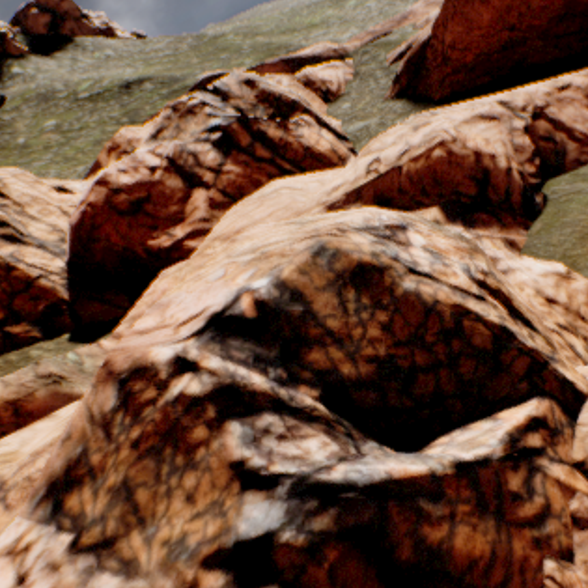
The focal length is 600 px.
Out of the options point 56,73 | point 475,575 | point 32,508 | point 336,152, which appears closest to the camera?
point 475,575

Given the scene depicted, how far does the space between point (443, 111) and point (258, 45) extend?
43849 mm

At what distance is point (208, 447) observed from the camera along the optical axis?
26.6ft

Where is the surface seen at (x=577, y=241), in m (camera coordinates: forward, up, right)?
(19.14, 1.69, 9.42)

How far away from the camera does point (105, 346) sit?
22807 millimetres

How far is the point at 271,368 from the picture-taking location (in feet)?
30.7

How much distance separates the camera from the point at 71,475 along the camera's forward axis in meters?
9.06

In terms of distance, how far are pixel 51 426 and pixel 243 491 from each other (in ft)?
40.1

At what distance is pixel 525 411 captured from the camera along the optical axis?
908 cm

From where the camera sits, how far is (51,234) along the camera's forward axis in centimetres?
3086

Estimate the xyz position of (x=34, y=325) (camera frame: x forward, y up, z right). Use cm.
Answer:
(2639, -154, -1055)

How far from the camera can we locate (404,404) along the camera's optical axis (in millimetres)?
9531

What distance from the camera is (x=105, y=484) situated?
28.0ft

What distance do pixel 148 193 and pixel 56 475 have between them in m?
20.3

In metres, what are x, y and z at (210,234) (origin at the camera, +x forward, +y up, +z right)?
(25.93, 2.27, -3.29)

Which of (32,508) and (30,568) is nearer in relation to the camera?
(30,568)

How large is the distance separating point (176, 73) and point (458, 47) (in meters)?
36.9

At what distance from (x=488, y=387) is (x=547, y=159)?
1768cm

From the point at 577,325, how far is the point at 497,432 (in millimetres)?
7975

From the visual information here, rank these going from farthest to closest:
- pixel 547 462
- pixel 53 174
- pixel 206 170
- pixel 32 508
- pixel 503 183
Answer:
pixel 53 174, pixel 206 170, pixel 503 183, pixel 32 508, pixel 547 462

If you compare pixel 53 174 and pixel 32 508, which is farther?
pixel 53 174

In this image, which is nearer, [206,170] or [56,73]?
[206,170]

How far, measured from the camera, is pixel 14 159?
5496 cm
